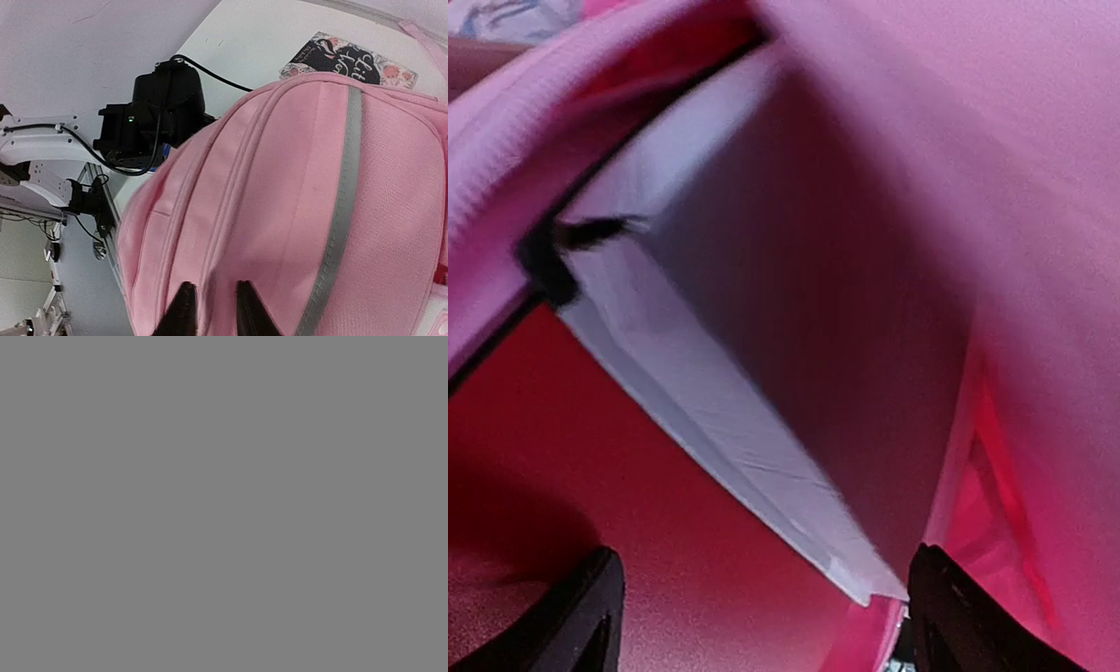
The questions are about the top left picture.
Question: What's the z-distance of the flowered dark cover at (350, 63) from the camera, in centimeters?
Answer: I'd say 32.1 centimeters.

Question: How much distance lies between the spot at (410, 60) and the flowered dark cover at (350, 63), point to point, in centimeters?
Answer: Somewhere around 10.9 centimeters.

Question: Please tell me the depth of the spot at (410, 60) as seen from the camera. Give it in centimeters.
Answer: Depth: 27.9 centimeters.

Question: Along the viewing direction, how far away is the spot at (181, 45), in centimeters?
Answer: Close to 67.1 centimeters.

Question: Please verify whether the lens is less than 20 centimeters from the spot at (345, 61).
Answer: No

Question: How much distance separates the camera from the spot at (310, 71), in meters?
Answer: Maybe 0.366 meters.

